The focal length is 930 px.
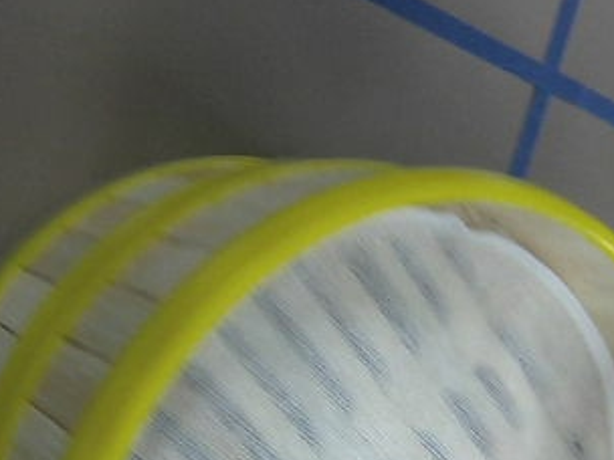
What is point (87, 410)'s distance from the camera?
19.4 cm

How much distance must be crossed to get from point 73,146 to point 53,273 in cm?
5.8

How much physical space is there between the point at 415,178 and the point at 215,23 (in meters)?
0.13

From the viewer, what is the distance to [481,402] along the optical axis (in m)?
0.29

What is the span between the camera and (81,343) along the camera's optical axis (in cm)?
21.6

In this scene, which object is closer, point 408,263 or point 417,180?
point 417,180

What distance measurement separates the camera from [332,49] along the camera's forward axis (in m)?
0.36

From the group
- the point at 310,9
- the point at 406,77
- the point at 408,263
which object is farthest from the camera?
the point at 406,77

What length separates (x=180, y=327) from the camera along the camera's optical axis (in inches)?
7.77

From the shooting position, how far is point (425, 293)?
0.906 ft

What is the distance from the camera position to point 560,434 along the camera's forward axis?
0.31 meters

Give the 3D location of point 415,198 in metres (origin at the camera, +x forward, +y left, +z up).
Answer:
(0.228, -0.025, 0.007)

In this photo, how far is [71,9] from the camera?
0.981ft

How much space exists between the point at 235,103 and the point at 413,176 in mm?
121

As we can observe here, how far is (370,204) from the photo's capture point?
220 mm

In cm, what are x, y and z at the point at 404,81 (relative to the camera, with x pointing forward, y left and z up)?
(37.6, -3.7, 5.8)

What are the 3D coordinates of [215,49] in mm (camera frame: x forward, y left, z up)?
(329, 32, 63)

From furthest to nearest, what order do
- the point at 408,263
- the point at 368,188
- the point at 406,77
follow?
the point at 406,77 > the point at 408,263 > the point at 368,188

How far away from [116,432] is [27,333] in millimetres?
64

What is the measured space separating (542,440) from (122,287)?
156mm

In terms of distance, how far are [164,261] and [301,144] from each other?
13.9 cm

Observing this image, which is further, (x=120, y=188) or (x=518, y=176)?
(x=518, y=176)

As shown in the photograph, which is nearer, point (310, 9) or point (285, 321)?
point (285, 321)
